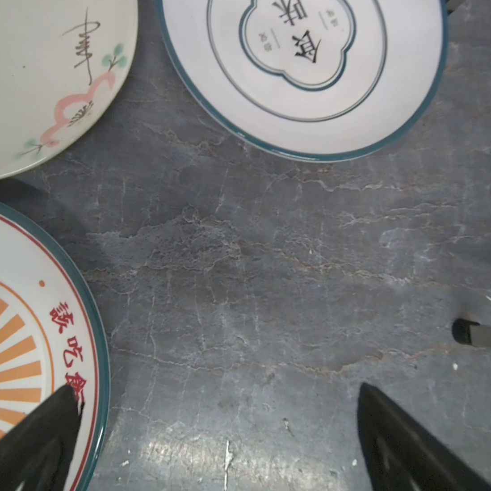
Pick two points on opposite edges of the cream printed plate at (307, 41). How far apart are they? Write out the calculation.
Real size ≈ 18.5 cm
Edges: (171, 58), (444, 58)
Size in pixels = 444 − 171 = 273 px
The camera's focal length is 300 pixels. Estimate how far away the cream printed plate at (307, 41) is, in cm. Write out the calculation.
Distance = focal length × real size ÷ size in pixels = 300 × 18.5 ÷ 273 = 20.3 cm
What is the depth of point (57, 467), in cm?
8.2
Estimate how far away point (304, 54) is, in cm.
21.3
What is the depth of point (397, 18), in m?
0.219
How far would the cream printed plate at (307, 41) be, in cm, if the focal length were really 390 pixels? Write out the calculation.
Distance = focal length × real size ÷ size in pixels = 390 × 18.5 ÷ 273 = 26.4 cm
